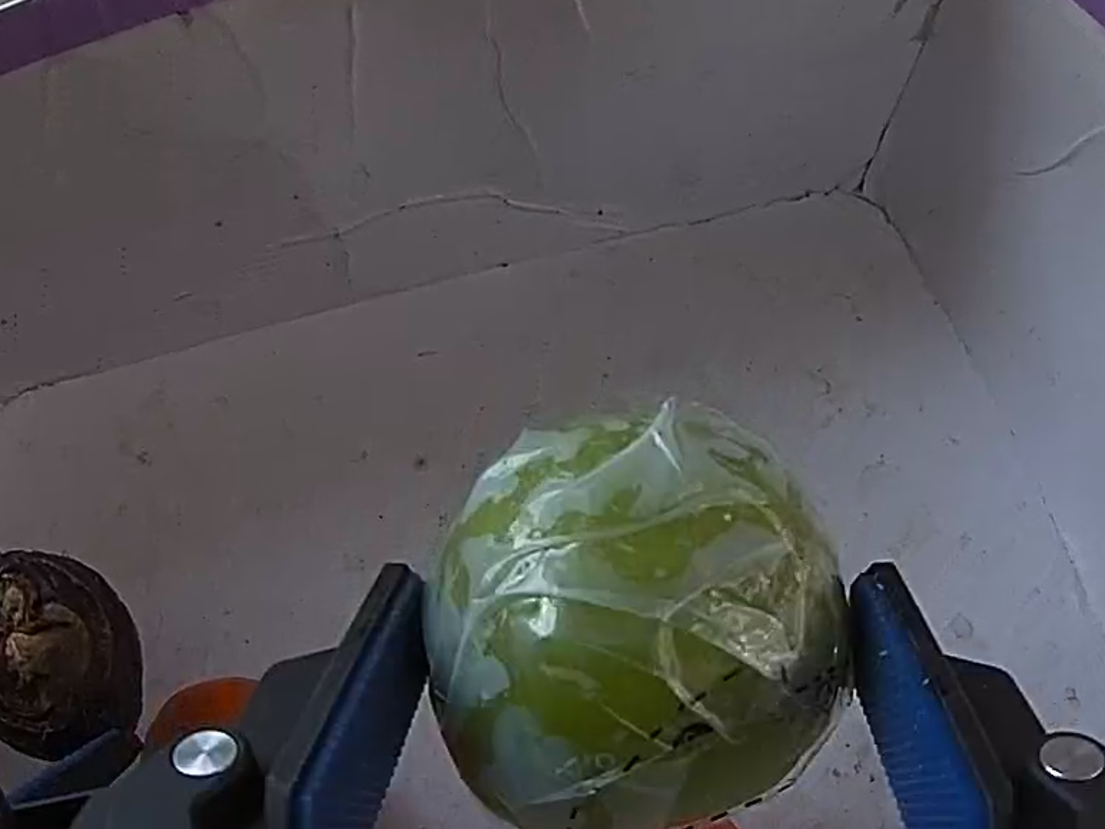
- would the green plastic-wrapped fruit @ column 636, row 607 be more than 1 inch across
(yes/no)
= Yes
- Which is nearer to the camera, would you say: the green plastic-wrapped fruit @ column 636, row 607 or the dark fruit @ column 47, row 640?
= green plastic-wrapped fruit
